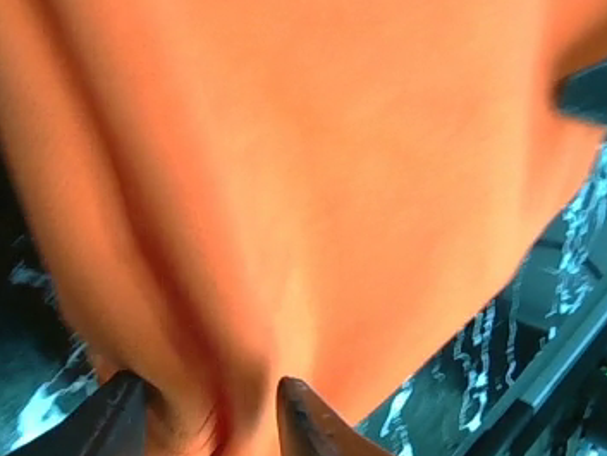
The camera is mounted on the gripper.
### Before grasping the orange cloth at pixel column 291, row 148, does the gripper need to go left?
no

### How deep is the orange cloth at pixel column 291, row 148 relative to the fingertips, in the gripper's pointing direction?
47 millimetres

